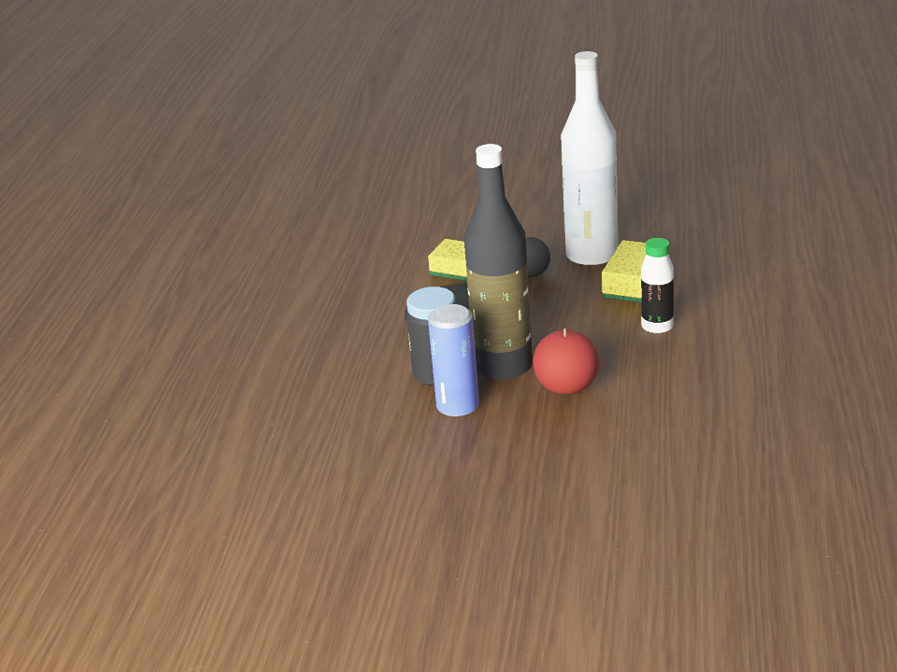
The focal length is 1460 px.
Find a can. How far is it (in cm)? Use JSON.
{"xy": [453, 359], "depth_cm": 174.1}
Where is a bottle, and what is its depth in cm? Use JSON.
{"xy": [590, 172], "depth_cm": 201.4}
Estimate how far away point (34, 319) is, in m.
2.079
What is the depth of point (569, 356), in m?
1.767
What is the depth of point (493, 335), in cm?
182.0
